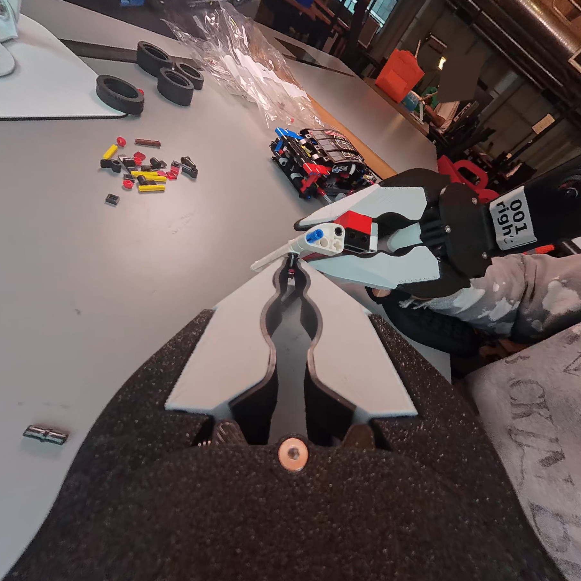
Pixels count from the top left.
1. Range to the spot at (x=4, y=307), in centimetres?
14.1
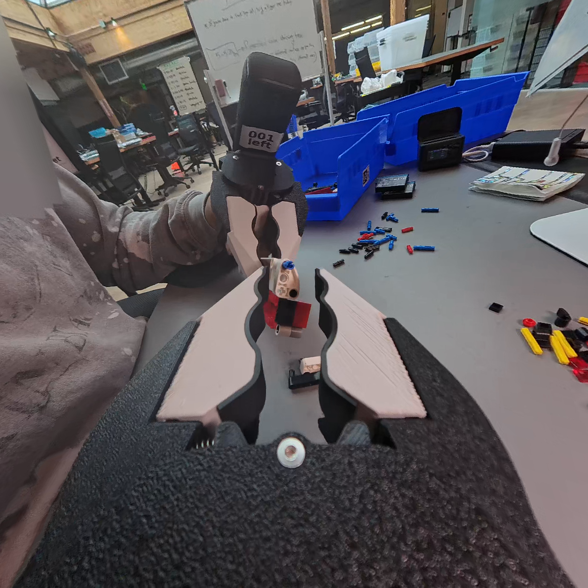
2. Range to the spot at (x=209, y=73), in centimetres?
192.7
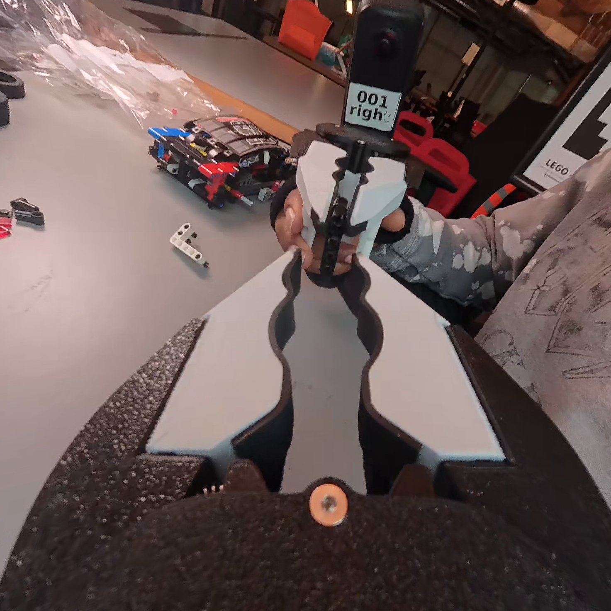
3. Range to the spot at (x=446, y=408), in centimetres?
7.0
